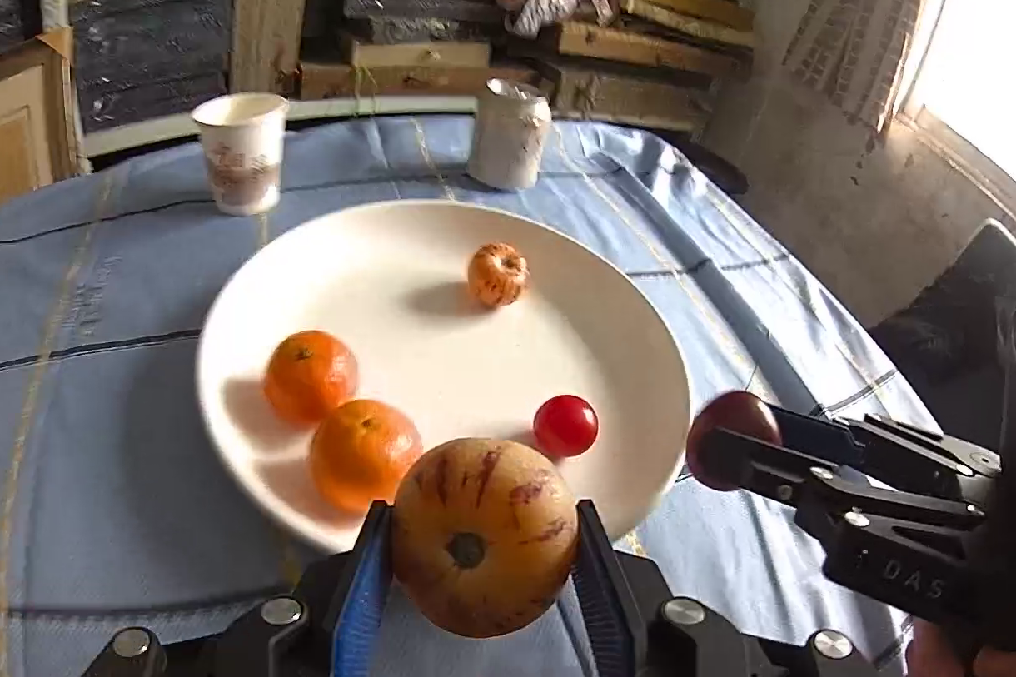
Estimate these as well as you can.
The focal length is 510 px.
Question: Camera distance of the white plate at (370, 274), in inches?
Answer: Around 12 in.

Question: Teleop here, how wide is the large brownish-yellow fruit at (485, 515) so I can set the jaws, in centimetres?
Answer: roughly 4 cm

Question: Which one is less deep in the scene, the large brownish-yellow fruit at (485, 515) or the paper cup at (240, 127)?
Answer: The large brownish-yellow fruit, by the look of it.

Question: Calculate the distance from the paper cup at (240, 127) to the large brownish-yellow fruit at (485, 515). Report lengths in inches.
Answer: Roughly 13 in.

